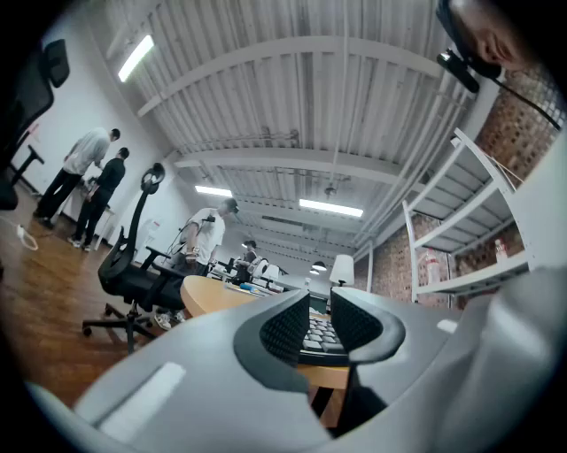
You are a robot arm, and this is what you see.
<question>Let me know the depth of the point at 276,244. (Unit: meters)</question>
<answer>5.23 m</answer>
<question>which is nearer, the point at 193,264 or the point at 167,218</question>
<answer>the point at 193,264</answer>
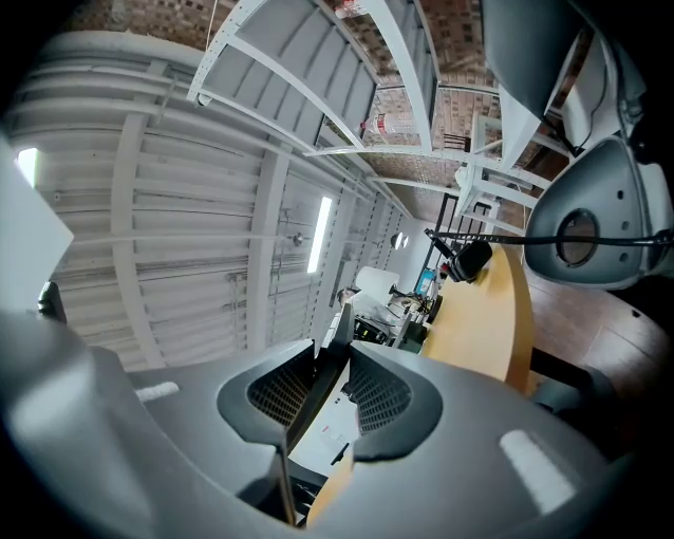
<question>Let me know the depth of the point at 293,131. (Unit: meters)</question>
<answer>0.90 m</answer>
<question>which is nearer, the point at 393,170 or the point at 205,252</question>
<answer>the point at 205,252</answer>
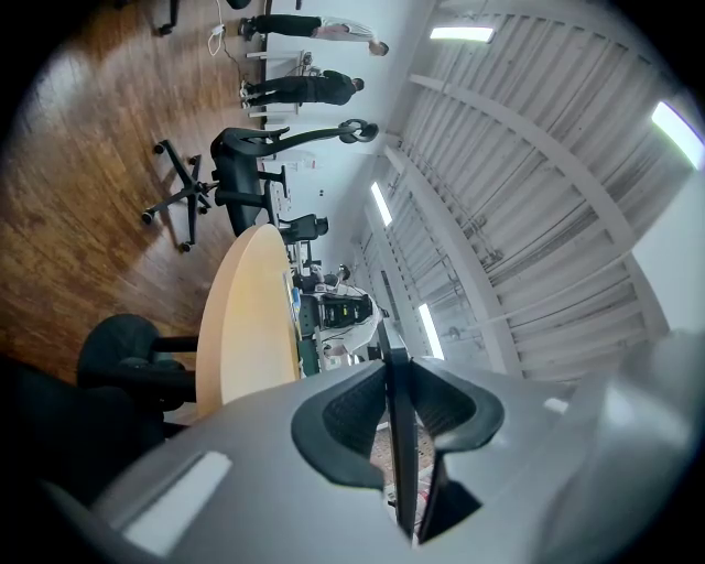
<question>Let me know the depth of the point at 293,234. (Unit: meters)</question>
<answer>2.13 m</answer>
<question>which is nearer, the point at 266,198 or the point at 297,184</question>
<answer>the point at 266,198</answer>
